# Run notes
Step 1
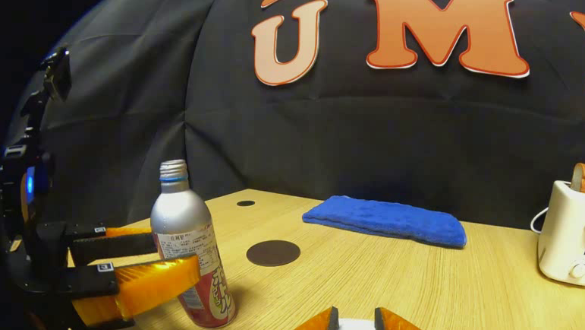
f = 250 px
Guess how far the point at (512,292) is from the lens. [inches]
The point at (512,292) is at a depth of 7 inches.
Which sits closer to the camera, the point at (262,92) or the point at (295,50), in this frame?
Of the point at (262,92) and the point at (295,50), the camera is closer to the point at (295,50).
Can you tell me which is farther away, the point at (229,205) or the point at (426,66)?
In terms of distance to the camera, between the point at (229,205) and the point at (426,66) the larger belongs to the point at (229,205).
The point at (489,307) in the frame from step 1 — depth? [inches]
The point at (489,307) in the frame from step 1 is at a depth of 6 inches.
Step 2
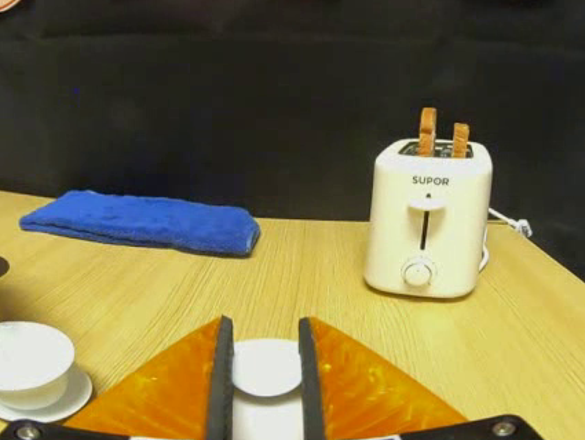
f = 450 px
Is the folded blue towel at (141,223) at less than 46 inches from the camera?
Yes
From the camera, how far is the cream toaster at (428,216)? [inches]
In camera coordinates, the cream toaster at (428,216) has a depth of 15 inches.
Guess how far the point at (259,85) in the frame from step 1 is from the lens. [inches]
The point at (259,85) in the frame from step 1 is at a depth of 28 inches.
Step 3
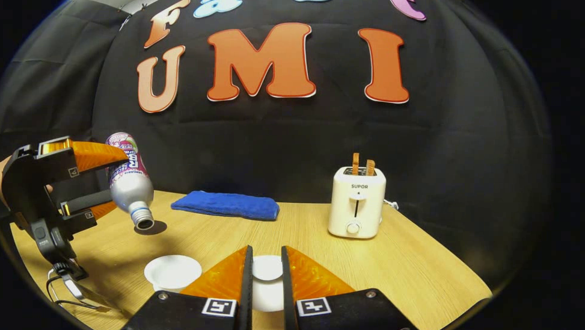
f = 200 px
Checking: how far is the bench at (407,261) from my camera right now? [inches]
From the lens, the bench at (407,261) is about 10 inches away.
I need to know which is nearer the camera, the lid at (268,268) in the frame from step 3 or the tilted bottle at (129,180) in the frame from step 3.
From the camera's viewpoint, the closer of the lid at (268,268) in the frame from step 3 and the tilted bottle at (129,180) in the frame from step 3 is the lid.
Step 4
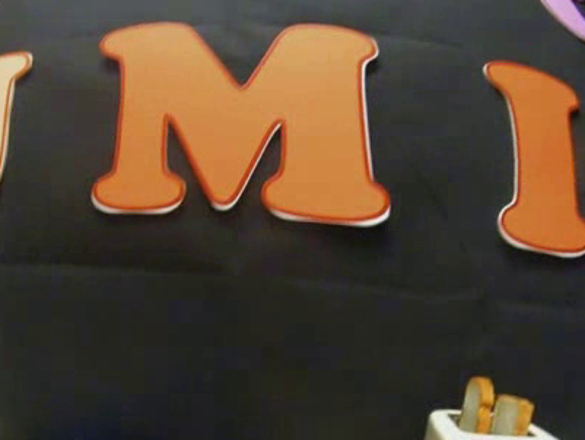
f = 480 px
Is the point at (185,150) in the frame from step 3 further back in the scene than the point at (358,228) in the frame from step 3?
Yes
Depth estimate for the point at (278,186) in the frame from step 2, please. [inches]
The camera depth at the point at (278,186) in the frame from step 2 is 25 inches.
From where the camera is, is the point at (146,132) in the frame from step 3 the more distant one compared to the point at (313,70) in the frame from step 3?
Yes
